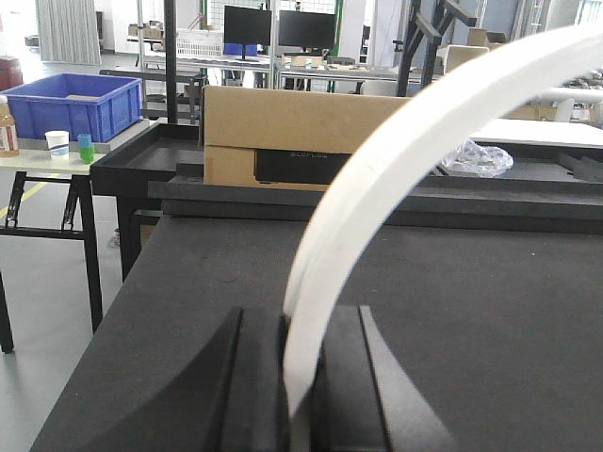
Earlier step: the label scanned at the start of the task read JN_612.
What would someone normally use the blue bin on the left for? It is normally used for storing or carrying items.
Need depth of point <60, 148> from the camera. Give it in mm. Use a full sentence. Along the camera's viewing axis, point <60, 148> is 1426 mm out.
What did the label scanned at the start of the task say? JN_612
How far off is the spot at <378, 178> from whoever took this picture (mm)? Use a full sentence. The spot at <378, 178> has a depth from the camera of 81 mm.
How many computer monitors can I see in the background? There are two monitors in the background.
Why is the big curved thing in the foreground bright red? It isn't red; it's white.
i need the depth for point <553, 426>
Give it in mm. Use a full sentence. Judging by eye, point <553, 426> is 554 mm from the camera.
Could you figure out which of point <206, 364> and point <32, 282> is farther away? Use a full sentence. From the camera's viewpoint, the farther of point <206, 364> and point <32, 282> is point <32, 282>.
